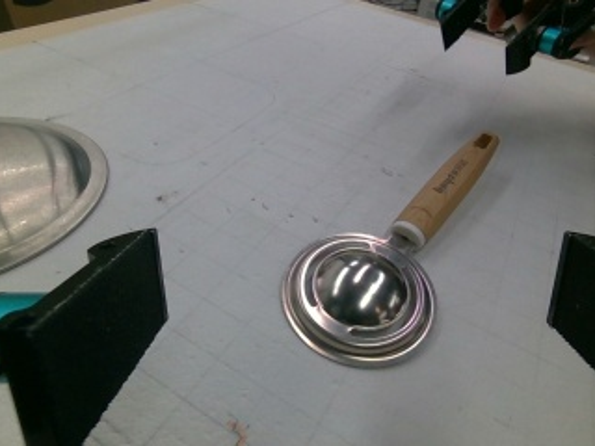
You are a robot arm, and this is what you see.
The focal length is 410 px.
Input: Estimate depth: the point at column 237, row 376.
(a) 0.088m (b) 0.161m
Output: b
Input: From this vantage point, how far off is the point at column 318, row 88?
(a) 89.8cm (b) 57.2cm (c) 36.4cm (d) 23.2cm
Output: c
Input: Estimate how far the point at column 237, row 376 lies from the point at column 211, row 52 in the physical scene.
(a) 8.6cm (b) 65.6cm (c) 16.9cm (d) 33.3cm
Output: d
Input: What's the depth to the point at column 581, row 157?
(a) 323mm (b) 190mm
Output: a
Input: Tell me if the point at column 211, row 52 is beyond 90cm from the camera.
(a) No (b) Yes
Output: a
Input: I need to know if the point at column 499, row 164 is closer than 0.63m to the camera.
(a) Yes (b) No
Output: a
